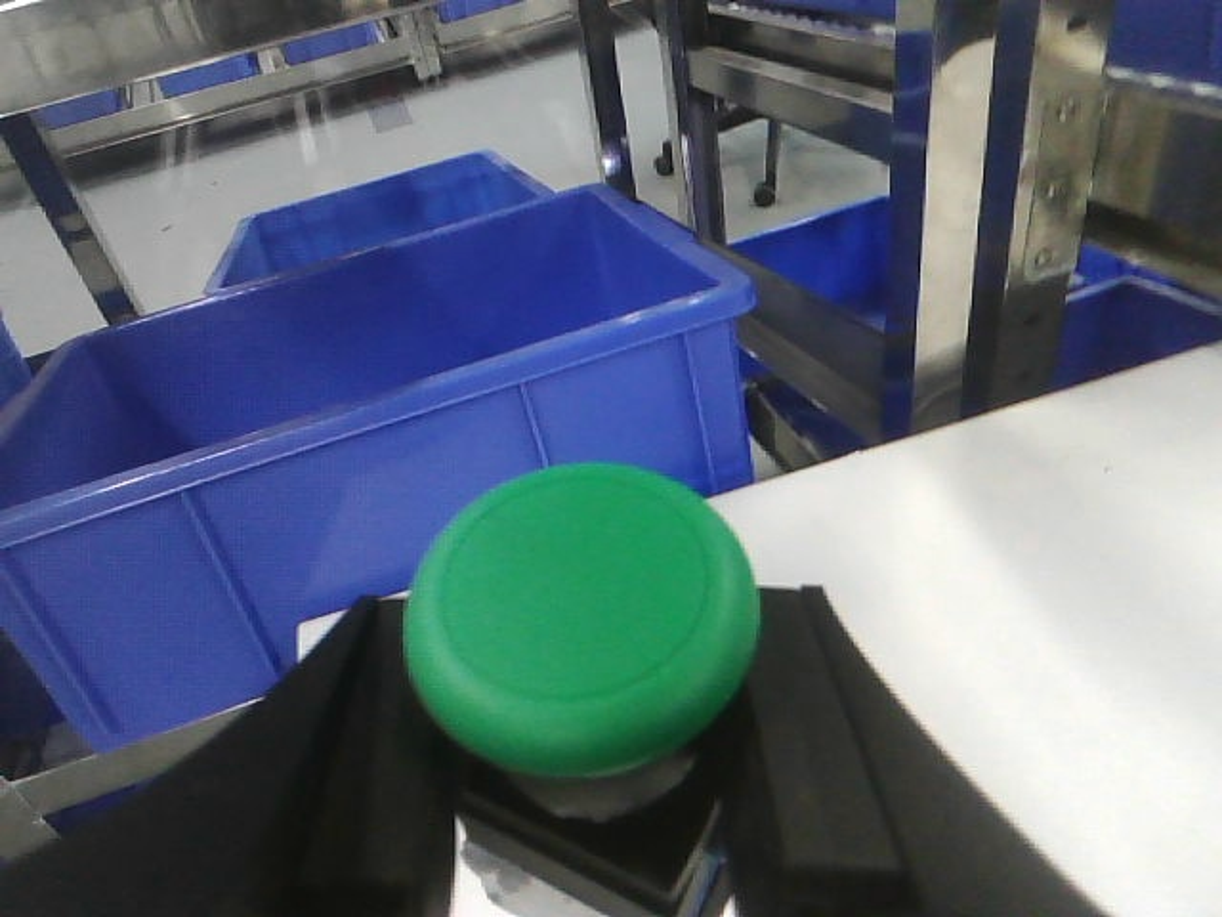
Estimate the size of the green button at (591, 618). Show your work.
Real span ≈ 3.7 cm
Endpoints: (483, 762), (689, 489)
Span in the image = √((689 − 483)² + (762 − 489)²) = 342 px
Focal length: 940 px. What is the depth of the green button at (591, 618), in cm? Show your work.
Depth = focal length × real span ÷ span in the image = 940 × 3.7 ÷ 342 = 10.2 cm
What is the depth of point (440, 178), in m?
1.202
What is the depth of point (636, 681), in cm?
9.0
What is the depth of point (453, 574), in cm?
10.3
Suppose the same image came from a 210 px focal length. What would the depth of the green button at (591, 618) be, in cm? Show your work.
Depth = focal length × real span ÷ span in the image = 210 × 3.7 ÷ 342 = 2.3 cm
